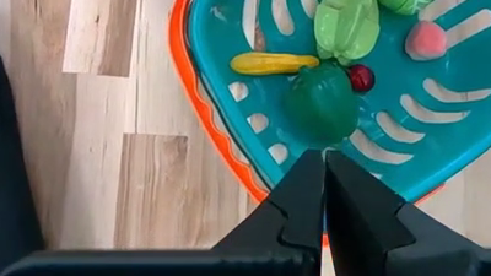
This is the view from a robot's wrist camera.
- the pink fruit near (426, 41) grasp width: 1.2 inches
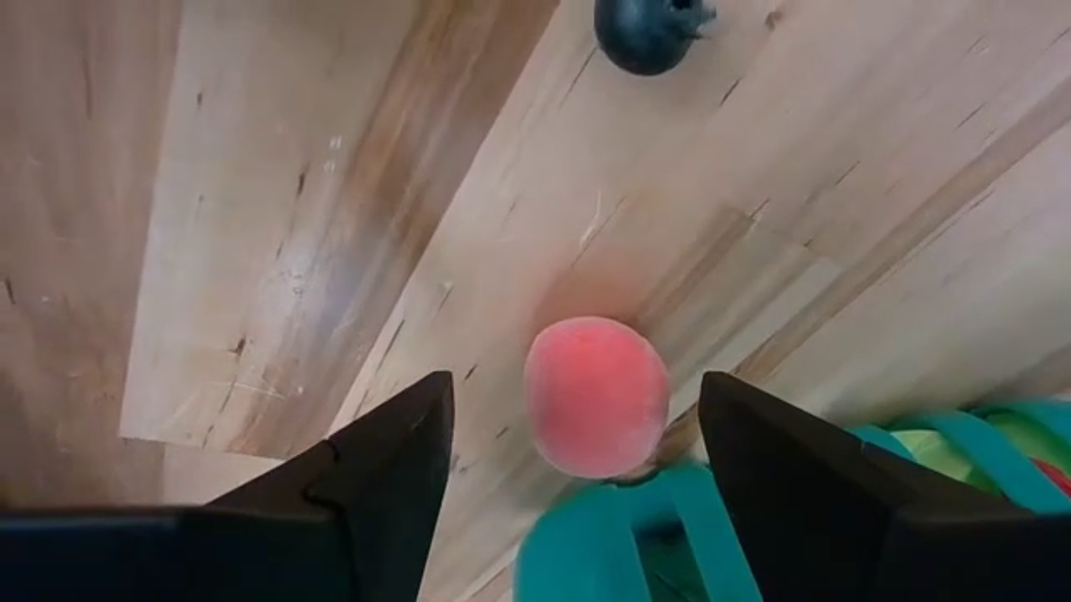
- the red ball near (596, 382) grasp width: 1.1 inches
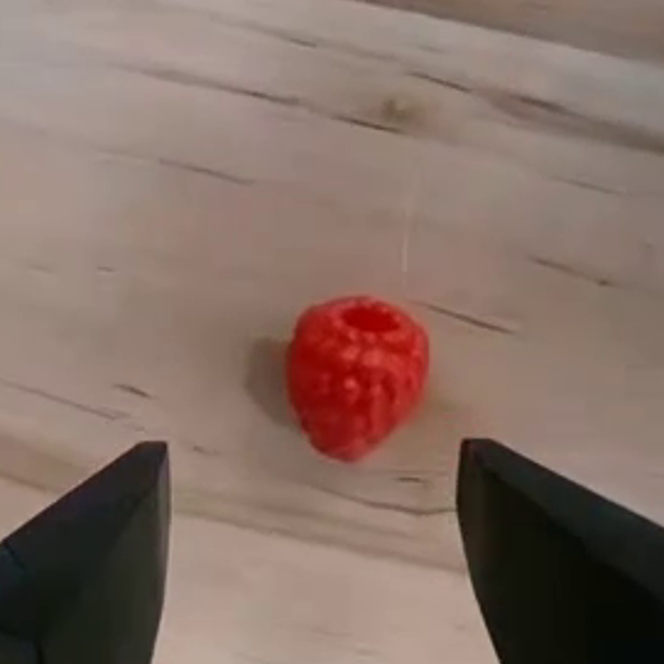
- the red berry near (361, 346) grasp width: 0.9 inches
